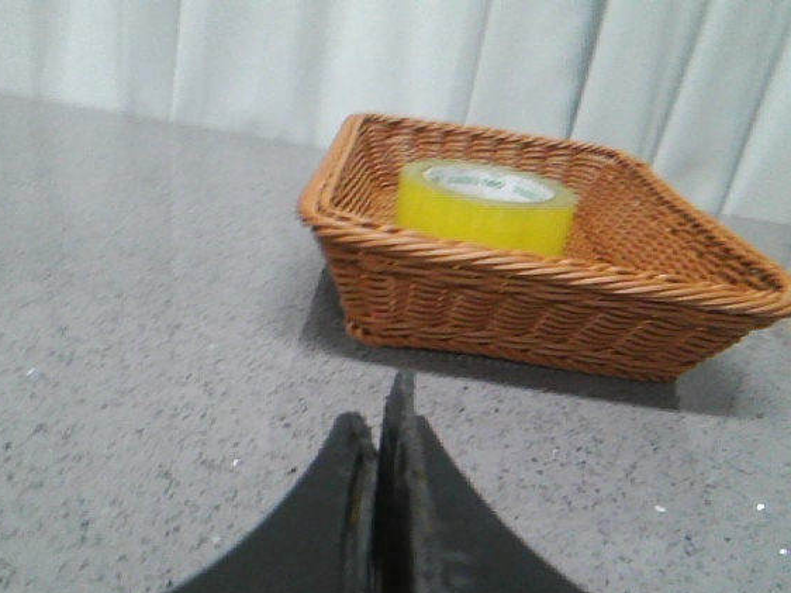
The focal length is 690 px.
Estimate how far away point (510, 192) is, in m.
0.468
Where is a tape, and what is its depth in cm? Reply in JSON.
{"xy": [486, 207], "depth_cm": 38.4}
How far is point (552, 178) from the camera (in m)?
0.607
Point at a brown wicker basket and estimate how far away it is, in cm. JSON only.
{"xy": [542, 302], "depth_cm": 31.3}
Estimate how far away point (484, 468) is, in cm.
27.0
